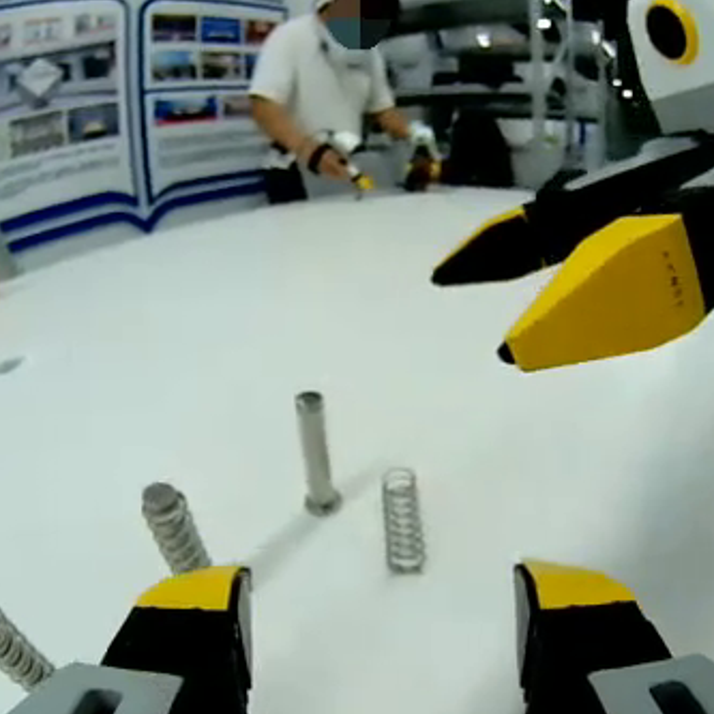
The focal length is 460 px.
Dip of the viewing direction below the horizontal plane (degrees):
26
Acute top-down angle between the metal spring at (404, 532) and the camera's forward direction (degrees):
1
